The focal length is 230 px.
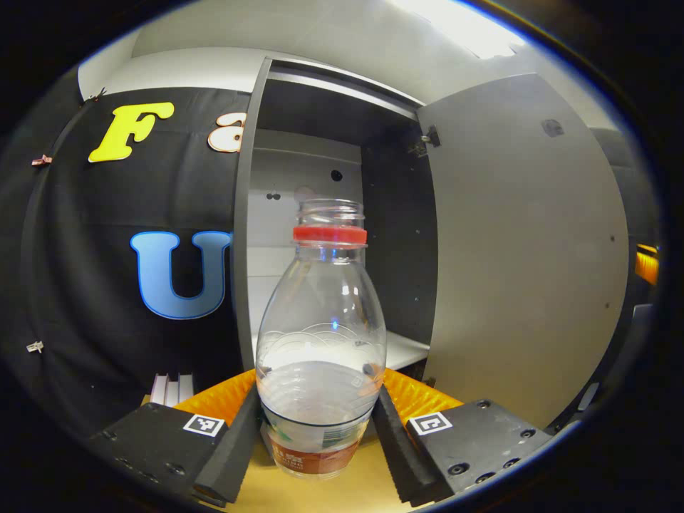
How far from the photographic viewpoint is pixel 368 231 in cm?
66.0

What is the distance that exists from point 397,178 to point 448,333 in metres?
0.421

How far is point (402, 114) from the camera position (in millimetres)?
415

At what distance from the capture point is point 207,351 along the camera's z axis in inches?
22.64

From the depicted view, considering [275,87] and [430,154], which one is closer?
[275,87]

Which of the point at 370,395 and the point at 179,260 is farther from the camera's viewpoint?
the point at 179,260

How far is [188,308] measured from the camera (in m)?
0.556

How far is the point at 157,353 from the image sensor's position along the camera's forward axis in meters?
0.474

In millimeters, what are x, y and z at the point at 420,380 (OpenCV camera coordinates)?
(189, 316, 426)

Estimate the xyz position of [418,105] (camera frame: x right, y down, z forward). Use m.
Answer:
(0.207, -0.425, 0.428)

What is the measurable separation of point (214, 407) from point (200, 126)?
905 mm

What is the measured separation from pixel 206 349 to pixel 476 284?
75.1 cm

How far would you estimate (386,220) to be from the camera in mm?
589

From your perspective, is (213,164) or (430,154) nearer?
(430,154)

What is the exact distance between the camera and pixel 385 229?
59.2 cm

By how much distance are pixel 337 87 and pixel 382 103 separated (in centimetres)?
11.1

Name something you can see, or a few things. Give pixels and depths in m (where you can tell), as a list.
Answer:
- bottle [320, 335]: 0.082 m
- yellow counter [317, 491]

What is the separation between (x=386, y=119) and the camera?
449mm
